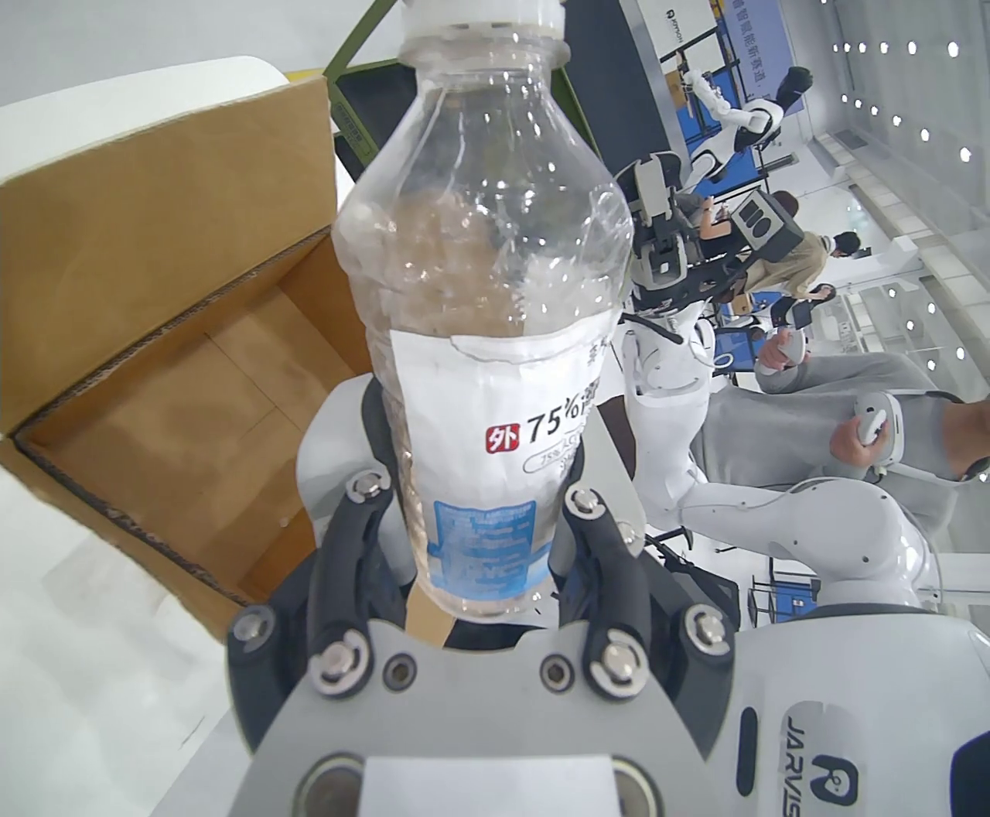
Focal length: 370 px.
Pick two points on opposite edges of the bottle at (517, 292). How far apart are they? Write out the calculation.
Physical size ≈ 5.7 cm
Edge pixels: (365, 330), (627, 265)
Size in the image = √((627 − 365)² + (330 − 265)²) = 270 px
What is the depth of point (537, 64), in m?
0.063
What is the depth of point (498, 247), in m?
0.063
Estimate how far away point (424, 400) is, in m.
0.078
